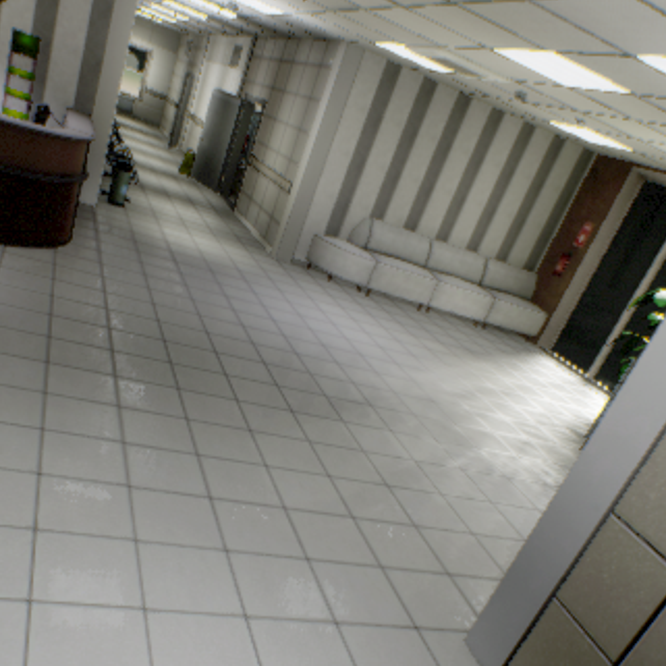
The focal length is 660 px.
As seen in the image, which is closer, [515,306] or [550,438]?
[550,438]

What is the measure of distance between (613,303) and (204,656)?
10.6 m

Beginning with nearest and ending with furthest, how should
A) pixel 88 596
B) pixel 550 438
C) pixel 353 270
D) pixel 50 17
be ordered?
pixel 88 596
pixel 550 438
pixel 50 17
pixel 353 270

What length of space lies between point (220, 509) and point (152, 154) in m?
16.5

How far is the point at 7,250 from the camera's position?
269 inches

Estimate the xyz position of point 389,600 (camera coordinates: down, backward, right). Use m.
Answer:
(1.52, -3.58, 0.31)

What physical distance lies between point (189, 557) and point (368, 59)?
364 inches

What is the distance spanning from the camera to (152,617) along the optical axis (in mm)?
2776

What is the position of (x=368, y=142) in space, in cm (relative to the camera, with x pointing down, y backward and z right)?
(-290, -1132, 50)

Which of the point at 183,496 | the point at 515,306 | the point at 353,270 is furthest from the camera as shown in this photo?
the point at 515,306

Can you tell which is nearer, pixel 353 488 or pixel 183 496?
pixel 183 496

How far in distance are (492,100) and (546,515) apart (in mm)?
8904

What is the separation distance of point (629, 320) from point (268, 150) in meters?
7.04

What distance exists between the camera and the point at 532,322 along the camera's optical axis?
1263 cm

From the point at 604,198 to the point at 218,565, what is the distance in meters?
10.9

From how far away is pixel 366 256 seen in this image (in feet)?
36.6

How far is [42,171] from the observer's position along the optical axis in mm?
6929

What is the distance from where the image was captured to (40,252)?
717 cm

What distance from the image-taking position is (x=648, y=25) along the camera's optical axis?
461 cm

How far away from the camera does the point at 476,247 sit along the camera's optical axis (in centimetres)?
1271

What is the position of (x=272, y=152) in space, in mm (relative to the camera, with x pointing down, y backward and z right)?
(-3180, -12922, -1169)

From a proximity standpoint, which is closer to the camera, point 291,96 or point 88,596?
point 88,596

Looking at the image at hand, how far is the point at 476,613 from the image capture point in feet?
12.4
